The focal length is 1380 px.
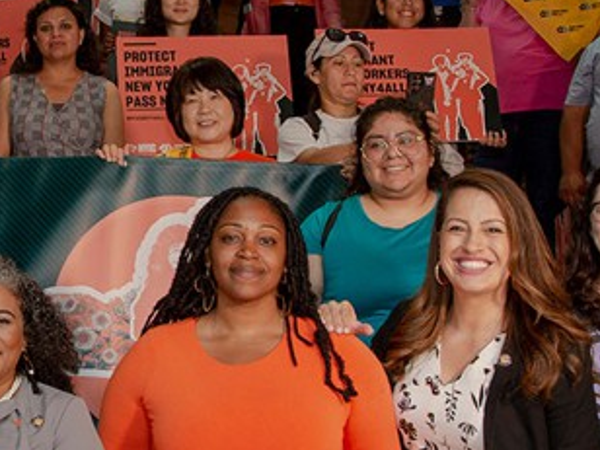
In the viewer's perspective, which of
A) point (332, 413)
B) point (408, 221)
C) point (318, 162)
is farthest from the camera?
point (318, 162)

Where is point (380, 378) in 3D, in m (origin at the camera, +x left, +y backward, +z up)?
(-0.23, -4.10, -0.45)

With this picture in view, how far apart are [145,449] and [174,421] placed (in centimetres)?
21

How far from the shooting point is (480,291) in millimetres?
4194

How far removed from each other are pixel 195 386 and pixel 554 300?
1084 millimetres

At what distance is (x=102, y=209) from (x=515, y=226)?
8.18 ft

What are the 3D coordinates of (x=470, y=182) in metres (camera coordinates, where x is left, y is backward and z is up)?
(-0.52, -4.29, 0.13)

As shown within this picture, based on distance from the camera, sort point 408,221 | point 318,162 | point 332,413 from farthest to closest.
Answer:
point 318,162
point 408,221
point 332,413

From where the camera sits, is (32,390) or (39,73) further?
(39,73)

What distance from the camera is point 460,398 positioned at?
13.4 feet

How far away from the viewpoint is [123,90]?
25.0 ft

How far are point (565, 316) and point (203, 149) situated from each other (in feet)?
9.88

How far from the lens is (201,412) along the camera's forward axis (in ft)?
13.1

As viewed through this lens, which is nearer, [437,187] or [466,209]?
[466,209]

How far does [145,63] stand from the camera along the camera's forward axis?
25.1ft

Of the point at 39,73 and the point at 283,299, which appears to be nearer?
the point at 283,299

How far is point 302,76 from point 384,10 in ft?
3.91

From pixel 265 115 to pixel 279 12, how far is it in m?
2.21

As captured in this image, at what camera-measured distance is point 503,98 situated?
8952 mm

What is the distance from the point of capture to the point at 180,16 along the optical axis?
8205 mm

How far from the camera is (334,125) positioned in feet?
23.2

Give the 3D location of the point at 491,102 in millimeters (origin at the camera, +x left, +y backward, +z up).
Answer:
(-1068, -7918, 689)

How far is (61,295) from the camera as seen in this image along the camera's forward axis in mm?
5993
